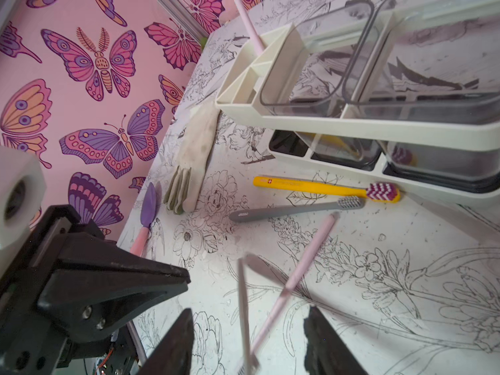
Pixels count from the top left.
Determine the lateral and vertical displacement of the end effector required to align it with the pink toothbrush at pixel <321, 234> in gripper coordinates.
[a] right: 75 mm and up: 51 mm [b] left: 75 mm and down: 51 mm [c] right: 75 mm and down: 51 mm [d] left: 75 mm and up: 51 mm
c
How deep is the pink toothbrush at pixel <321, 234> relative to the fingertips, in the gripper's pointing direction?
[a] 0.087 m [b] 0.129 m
b
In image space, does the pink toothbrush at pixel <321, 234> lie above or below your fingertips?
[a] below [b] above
b
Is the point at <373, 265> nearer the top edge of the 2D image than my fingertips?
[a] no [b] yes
b
